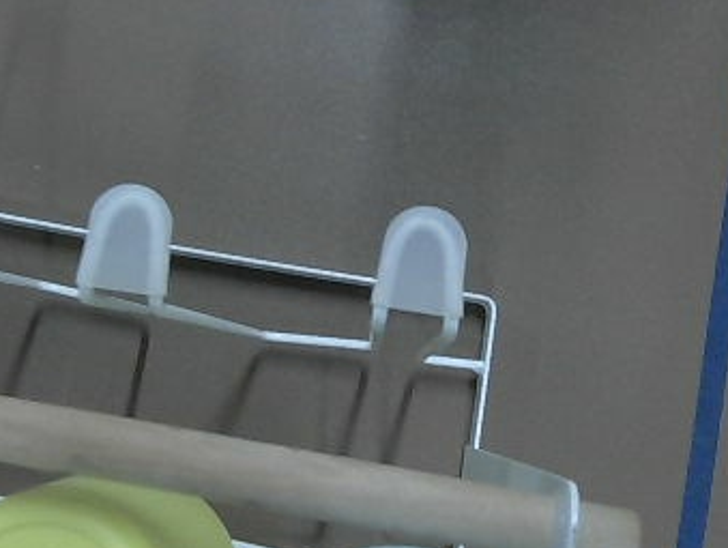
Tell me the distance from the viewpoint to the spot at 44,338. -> ~0.375 metres
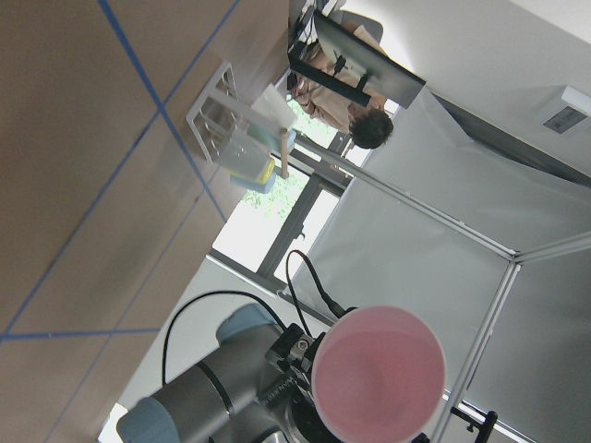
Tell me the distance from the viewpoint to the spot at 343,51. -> ~1.142 metres
